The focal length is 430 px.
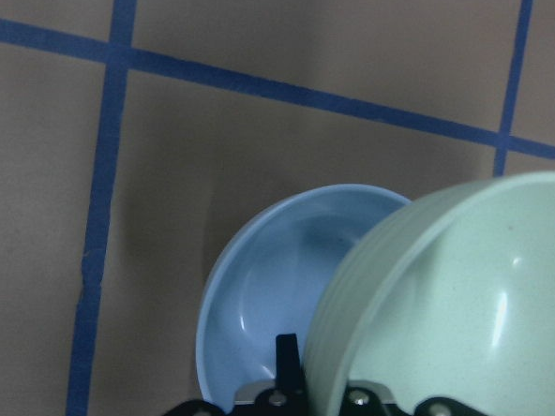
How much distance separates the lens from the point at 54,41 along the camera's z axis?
0.190 metres

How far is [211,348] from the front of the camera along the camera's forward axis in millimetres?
194

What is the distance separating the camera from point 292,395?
0.380ft

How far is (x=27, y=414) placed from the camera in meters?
0.206

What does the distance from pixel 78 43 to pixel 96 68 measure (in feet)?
0.042

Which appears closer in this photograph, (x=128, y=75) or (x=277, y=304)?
(x=128, y=75)

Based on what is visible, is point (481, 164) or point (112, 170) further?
point (481, 164)

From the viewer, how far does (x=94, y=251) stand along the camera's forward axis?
20.7 centimetres

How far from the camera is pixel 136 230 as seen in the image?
0.212 meters

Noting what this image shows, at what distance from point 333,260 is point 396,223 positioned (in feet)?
0.376

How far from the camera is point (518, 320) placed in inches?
6.40

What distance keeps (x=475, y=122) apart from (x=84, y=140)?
230mm

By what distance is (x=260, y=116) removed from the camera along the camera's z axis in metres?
0.227

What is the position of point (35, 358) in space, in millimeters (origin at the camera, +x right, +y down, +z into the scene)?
(-115, 71, 204)

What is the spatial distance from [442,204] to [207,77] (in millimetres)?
141

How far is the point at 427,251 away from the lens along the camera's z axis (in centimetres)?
15.4

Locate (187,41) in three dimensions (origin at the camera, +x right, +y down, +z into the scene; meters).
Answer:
(-0.043, -0.081, 0.210)

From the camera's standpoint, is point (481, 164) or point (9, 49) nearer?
point (9, 49)

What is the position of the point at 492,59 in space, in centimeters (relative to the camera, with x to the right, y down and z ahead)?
(13.6, -9.4, 27.6)

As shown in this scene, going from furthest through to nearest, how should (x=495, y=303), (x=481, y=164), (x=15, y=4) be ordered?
(x=481, y=164) → (x=15, y=4) → (x=495, y=303)

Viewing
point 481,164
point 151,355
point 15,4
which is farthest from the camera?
point 481,164

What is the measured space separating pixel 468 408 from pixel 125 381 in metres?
0.173

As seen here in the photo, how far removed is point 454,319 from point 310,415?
7.5 centimetres
